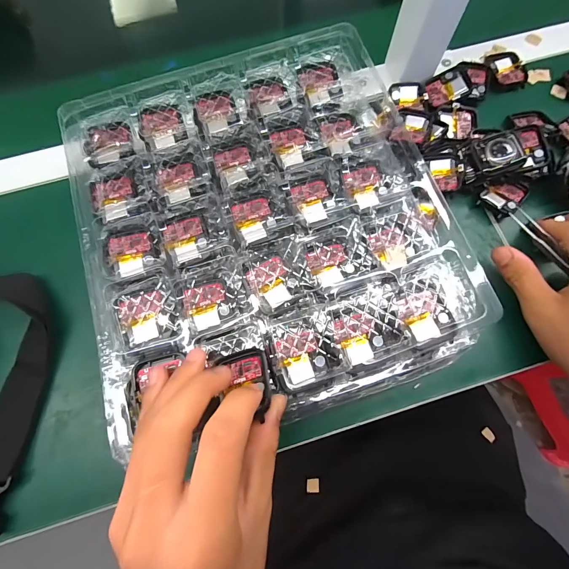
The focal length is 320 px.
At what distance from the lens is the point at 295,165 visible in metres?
0.270

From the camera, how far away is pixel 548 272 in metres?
0.282

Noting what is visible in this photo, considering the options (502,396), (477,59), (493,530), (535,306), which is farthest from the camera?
(502,396)

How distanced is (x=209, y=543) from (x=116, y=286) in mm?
172

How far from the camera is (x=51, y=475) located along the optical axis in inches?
9.73

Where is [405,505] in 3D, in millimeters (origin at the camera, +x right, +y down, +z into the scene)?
(133, 245, 348)

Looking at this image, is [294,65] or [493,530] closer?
[294,65]

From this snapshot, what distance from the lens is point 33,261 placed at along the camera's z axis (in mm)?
368

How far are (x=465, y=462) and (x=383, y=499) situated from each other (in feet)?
0.334

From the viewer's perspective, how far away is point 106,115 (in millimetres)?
274

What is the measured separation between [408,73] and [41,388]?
0.448 m

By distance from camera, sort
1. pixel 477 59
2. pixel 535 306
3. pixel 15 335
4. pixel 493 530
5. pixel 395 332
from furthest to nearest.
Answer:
pixel 477 59
pixel 493 530
pixel 15 335
pixel 535 306
pixel 395 332

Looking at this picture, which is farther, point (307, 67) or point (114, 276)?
point (307, 67)

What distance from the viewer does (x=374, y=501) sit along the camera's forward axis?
367mm

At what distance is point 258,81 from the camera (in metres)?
0.279

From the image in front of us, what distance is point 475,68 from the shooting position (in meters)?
0.339

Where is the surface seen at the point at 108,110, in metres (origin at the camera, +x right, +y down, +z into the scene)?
(-0.153, -0.152, 0.275)

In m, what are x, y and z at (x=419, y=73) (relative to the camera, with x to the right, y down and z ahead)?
(0.138, -0.217, 0.324)

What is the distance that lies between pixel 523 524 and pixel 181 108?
1.758ft

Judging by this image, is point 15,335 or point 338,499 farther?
point 338,499

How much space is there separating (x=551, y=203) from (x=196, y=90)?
0.344 m

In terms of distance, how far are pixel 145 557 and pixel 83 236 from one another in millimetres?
202

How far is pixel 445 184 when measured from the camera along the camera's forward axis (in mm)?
288
